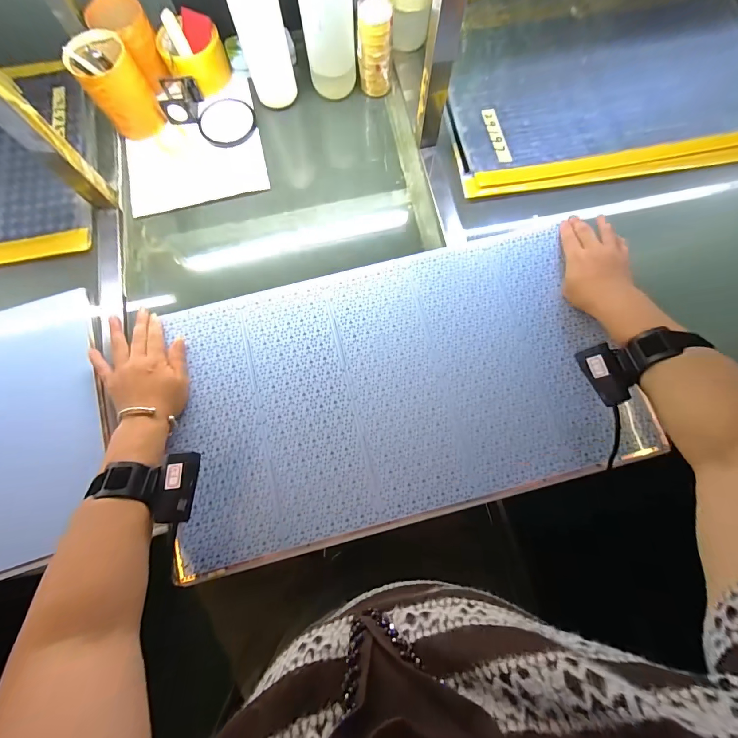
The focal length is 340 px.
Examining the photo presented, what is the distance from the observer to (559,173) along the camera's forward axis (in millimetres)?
519

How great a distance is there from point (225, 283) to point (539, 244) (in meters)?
0.468

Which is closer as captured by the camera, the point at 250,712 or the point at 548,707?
the point at 548,707

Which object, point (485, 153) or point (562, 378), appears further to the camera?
point (485, 153)

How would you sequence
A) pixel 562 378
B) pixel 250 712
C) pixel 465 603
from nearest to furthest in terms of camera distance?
pixel 250 712, pixel 465 603, pixel 562 378

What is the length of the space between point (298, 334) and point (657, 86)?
71.2 cm

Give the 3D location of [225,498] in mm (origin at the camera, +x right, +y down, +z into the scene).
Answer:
(-178, 161, 422)

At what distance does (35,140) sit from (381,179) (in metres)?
0.440

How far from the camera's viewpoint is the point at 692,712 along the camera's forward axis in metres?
0.164

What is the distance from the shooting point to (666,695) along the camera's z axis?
0.573ft

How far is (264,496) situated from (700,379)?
471 mm

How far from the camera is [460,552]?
0.575 m

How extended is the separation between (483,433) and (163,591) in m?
0.485

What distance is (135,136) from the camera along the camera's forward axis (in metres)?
0.544

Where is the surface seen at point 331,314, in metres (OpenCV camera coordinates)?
(-0.053, -0.077, 0.476)

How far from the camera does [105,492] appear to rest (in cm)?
33.5

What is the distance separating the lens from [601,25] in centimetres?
59.7

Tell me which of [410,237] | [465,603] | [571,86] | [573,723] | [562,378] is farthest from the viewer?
[571,86]

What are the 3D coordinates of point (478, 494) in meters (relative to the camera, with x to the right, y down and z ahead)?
(0.135, 0.155, 0.418)

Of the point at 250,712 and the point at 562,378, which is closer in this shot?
the point at 250,712

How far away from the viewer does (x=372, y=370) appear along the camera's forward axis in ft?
1.498

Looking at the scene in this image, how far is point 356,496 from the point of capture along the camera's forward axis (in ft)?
1.381

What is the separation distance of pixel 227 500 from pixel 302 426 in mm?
127
